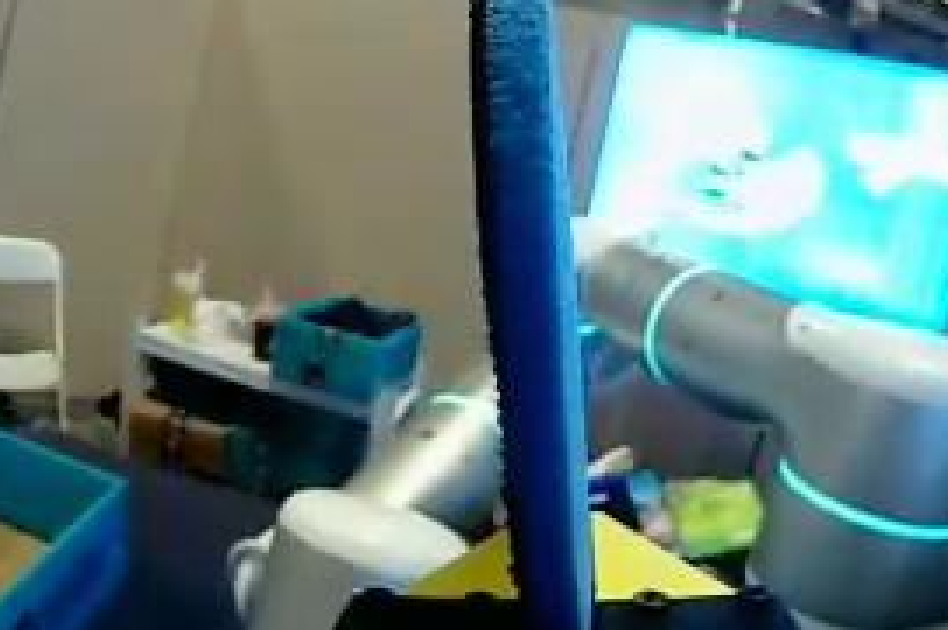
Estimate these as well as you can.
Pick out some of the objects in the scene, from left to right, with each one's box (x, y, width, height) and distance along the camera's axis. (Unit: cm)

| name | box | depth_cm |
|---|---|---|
| brown cardboard box | [126, 399, 108, 81] | 174.7 |
| blue plastic bin | [269, 298, 151, 104] | 173.7 |

